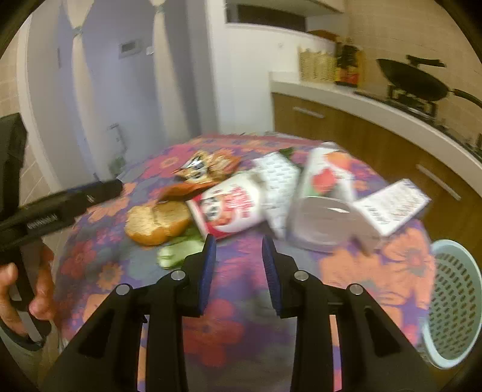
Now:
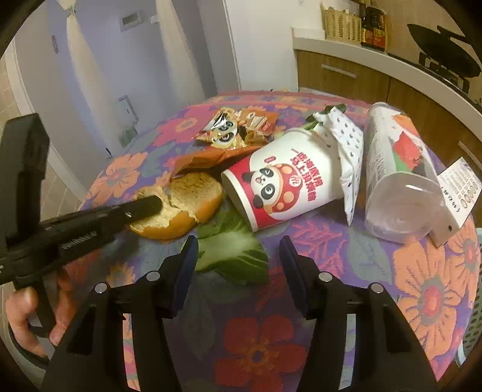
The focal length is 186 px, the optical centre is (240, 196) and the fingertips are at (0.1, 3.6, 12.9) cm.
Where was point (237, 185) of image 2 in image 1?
[194, 208]
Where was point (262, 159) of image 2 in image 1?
[213, 191]
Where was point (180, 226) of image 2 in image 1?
[158, 236]
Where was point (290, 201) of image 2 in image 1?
[228, 218]
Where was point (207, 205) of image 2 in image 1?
[178, 224]
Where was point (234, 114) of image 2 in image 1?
[206, 157]
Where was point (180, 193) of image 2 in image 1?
[161, 215]
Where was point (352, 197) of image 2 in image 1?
[280, 217]
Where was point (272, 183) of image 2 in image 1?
[215, 206]
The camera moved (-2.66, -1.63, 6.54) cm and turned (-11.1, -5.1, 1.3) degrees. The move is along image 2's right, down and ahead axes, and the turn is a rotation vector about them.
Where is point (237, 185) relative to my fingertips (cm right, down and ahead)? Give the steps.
Match in image 1: (194, 208)
Lens distortion: small
With the camera's turn undone = (194, 208) rotated by (11.1, 5.1, -1.3) degrees = (211, 173)
Shift in x = 211 - 237 = -26 px
Pixels from centre = 211 - 240 = -29 px
Depth = (focal length * move right - pixels from centre * move ahead) / shift = (186 * (-2.66) - (-29) * 6.54) / (-26) = (-494.76 - (-189.66)) / (-26) = -305.1 / (-26) = 11.7 cm
Right of the camera = (x - centre x) * depth / focal length = (237 - 240) * 11.7 / 186 = -0.2 cm
Down from the camera = (y - centre y) * depth / focal length = (185 - 196) * 11.7 / 186 = -0.7 cm
Offset = (right, down, depth) - fingertips = (-0.2, -0.7, 11.7) - (0.1, 3.6, 12.9) = (-0.3, -4.3, -1.2) cm
Would closing now pinch that exact spot? no
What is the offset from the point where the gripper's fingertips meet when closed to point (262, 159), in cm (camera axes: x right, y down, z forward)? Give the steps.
Match in image 1: (213, 191)
Lens distortion: small
With the camera's turn undone = (213, 191) rotated by (11.1, 5.1, -1.3) degrees = (229, 155)
Shift in x = 229 - 262 = -33 px
Pixels from centre = 229 - 240 = -11 px
Depth = (focal length * move right - pixels from centre * move ahead) / shift = (186 * (-2.66) - (-11) * 6.54) / (-33) = (-494.76 - (-71.94)) / (-33) = -422.82 / (-33) = 12.8 cm
Right of the camera = (x - centre x) * depth / focal length = (262 - 240) * 12.8 / 186 = 1.5 cm
Down from the camera = (y - centre y) * depth / focal length = (159 - 196) * 12.8 / 186 = -2.5 cm
Offset = (right, down, depth) - fingertips = (1.5, -2.5, 12.8) - (0.1, 3.6, 12.9) = (1.4, -6.1, -0.1) cm
Would closing now pinch that exact spot? no
